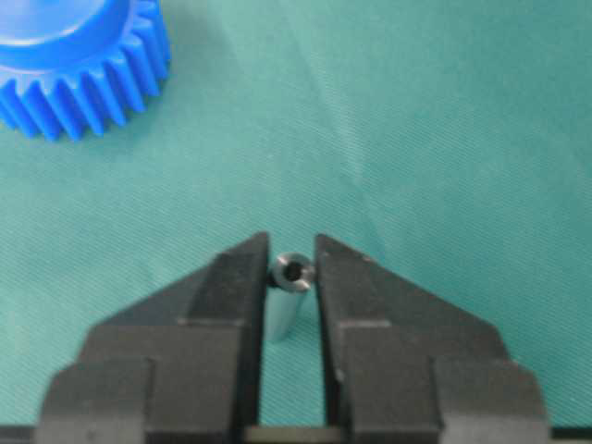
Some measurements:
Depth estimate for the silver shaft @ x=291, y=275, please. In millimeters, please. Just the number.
143
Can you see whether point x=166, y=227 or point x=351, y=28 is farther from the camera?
point x=351, y=28
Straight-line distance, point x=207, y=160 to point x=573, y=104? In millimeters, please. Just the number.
147
